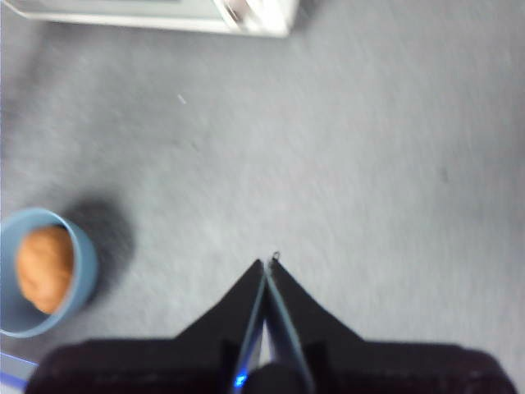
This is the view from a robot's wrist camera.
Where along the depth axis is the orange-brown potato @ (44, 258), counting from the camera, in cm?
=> About 35.1 centimetres
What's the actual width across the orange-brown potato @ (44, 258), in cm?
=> About 5.7 centimetres
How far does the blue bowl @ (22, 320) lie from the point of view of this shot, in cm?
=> About 36.4 centimetres
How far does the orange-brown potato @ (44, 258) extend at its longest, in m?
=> About 0.081 metres
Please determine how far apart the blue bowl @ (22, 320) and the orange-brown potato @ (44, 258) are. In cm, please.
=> About 7.2 centimetres
